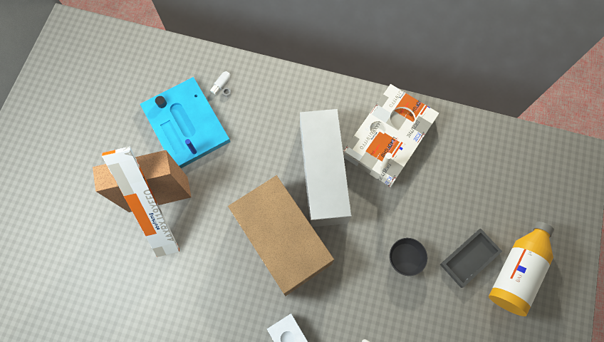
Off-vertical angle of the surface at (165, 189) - 0°
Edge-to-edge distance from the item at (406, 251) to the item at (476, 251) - 0.030 meters
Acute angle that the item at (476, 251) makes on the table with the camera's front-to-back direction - 50°
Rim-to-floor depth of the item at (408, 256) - 0.020 meters
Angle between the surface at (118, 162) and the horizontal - 60°
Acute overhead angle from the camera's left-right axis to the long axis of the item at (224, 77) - 57°
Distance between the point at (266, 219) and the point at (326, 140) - 0.177 meters
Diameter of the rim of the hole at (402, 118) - 0.048 meters
